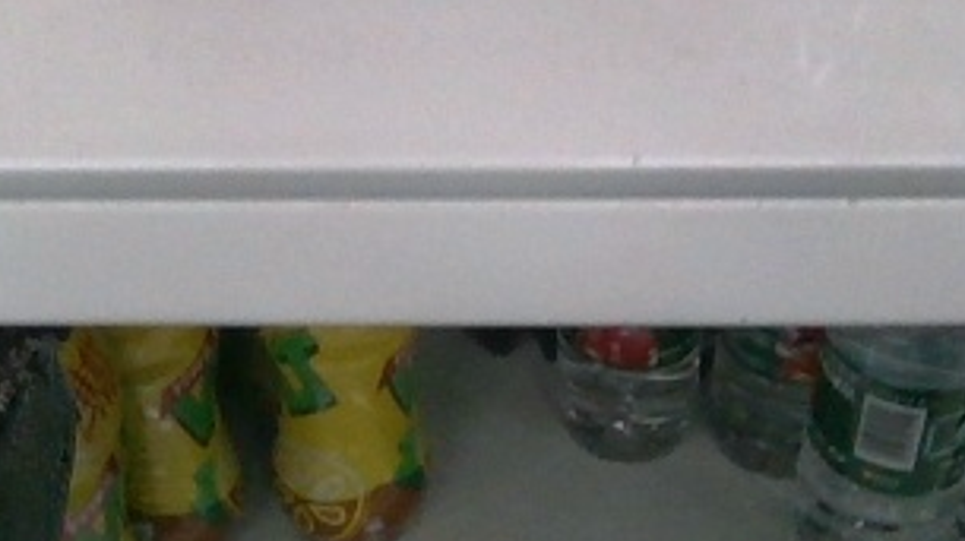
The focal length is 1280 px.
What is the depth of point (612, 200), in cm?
27.1
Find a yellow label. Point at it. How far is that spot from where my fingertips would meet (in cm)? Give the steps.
Where the fingertips would meet: pixel (586, 417), depth ≈ 10.0 cm
Yellow label: pixel (352, 441), depth ≈ 50.3 cm
Forward = object depth - fingertip depth = 50.3 - 10.0 = 40.3 cm
Right of the fingertips ≈ -5.7 cm
Down from the fingertips ≈ 10.1 cm
Distance = sqrt(forward^2 + right^2 + down^2) = sqrt(40.3^2 + (-5.7)^2 + 10.1^2) = 41.9 cm
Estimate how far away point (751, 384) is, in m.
0.562
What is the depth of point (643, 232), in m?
0.272
